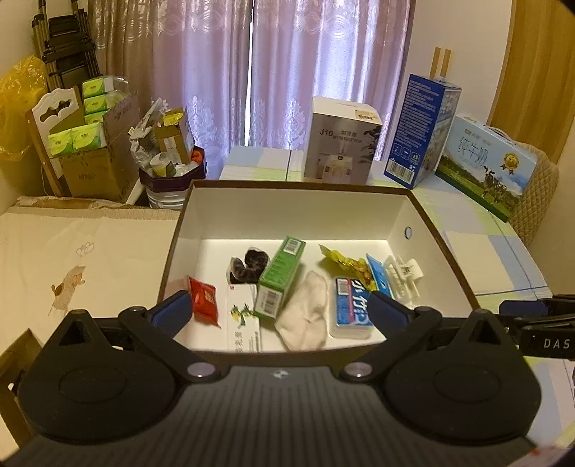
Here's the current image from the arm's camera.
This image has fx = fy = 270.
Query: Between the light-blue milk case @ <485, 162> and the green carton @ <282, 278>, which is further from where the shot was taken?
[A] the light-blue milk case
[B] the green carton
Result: [A] the light-blue milk case
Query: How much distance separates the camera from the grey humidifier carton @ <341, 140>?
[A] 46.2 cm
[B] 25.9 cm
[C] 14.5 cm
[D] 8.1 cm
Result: [A] 46.2 cm
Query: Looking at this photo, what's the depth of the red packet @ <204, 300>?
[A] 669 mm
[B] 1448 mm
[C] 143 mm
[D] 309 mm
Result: [D] 309 mm
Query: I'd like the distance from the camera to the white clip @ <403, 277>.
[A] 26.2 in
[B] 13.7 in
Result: [B] 13.7 in
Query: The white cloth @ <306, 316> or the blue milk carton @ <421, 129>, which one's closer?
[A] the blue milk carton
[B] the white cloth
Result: [B] the white cloth
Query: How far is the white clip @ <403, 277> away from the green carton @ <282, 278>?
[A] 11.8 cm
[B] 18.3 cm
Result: [B] 18.3 cm
